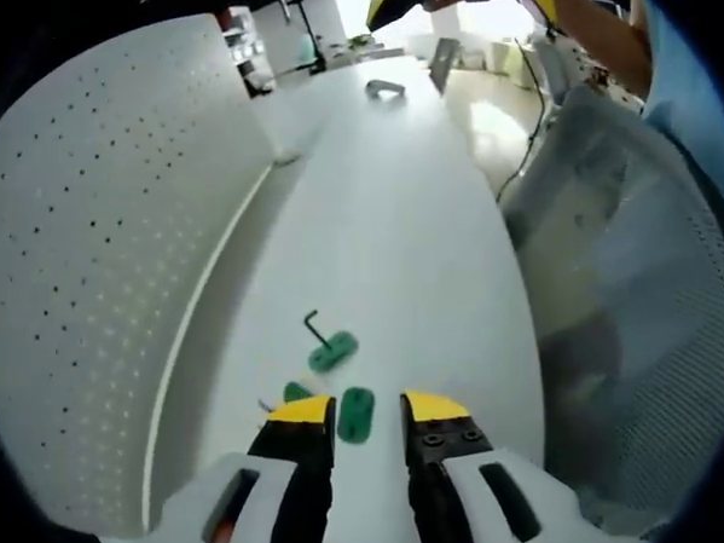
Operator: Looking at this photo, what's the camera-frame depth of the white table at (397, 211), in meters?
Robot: about 0.300 meters
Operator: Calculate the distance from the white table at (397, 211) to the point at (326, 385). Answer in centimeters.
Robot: about 20.9 centimeters
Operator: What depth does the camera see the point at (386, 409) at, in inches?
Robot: about 6.8 inches
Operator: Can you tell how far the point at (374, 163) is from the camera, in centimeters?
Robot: about 38.0 centimeters
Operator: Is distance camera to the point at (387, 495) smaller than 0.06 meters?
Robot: no
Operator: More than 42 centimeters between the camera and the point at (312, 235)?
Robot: no
